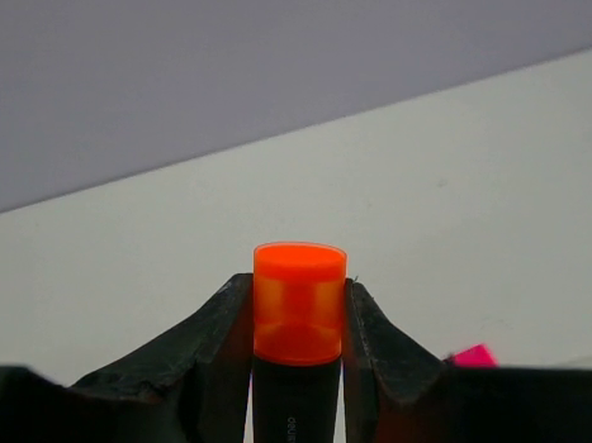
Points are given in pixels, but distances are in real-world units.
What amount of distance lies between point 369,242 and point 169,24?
28.2 centimetres

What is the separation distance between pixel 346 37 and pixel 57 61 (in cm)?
28.4

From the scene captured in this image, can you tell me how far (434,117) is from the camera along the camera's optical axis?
610 millimetres

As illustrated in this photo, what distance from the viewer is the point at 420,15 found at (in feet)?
1.76

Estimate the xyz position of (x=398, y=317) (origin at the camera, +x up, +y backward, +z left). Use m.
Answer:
(-0.087, -0.445, -0.093)

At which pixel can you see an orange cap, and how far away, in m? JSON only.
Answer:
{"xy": [298, 309], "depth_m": 0.136}

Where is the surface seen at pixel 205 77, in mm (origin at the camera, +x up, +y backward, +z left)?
(148, -524, 93)

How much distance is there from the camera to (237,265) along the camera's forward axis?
1.649ft

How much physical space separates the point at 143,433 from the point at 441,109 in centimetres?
62.0

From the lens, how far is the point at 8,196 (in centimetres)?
56.5

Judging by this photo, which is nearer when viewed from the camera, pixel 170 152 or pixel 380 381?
pixel 380 381

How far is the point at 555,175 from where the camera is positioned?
0.53 meters

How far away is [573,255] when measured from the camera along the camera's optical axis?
46.4 cm

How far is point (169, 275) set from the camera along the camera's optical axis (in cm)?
50.4

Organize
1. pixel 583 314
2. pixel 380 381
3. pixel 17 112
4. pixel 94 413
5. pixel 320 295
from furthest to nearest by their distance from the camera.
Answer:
pixel 17 112
pixel 583 314
pixel 320 295
pixel 380 381
pixel 94 413

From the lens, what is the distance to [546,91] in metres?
0.62

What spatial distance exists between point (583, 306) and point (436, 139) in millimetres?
249

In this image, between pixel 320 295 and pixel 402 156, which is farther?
pixel 402 156
